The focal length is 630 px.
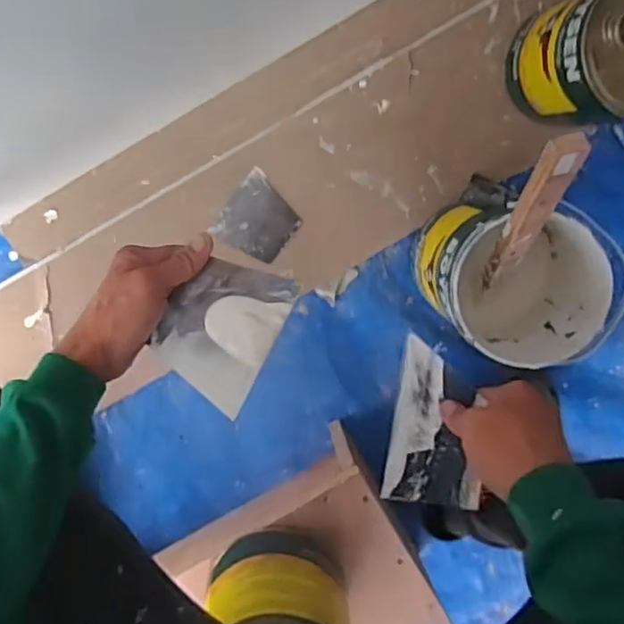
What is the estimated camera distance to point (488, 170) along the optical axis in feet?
2.840

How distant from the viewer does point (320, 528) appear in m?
0.785

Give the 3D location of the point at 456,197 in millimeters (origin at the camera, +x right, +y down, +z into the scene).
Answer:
(195, -159, 871)

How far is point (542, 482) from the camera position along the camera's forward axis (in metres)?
0.441

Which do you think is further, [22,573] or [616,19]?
[616,19]

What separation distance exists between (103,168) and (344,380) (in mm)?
443

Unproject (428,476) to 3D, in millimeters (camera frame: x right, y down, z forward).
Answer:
(92, 130, 552)

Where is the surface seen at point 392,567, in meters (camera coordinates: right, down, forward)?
(0.089, 0.288, 0.793)

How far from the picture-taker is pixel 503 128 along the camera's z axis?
85.6 centimetres

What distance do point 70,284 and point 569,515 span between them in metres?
0.671

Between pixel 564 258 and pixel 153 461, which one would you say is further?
pixel 153 461

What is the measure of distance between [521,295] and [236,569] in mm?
488

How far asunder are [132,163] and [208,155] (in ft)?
0.343

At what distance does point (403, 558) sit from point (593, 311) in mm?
356

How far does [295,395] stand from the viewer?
922mm

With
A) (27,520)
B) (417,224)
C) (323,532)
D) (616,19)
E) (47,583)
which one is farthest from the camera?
(417,224)

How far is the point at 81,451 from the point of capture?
44.2 cm

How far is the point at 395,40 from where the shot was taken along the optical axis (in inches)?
32.20

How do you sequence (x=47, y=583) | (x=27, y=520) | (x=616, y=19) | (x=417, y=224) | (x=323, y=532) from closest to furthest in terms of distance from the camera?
(x=27, y=520) < (x=47, y=583) < (x=616, y=19) < (x=323, y=532) < (x=417, y=224)

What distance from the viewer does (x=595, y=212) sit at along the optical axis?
2.893 ft

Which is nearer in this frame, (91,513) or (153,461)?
(91,513)

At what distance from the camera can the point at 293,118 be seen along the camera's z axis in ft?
2.722

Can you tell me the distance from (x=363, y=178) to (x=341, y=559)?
1.548 ft
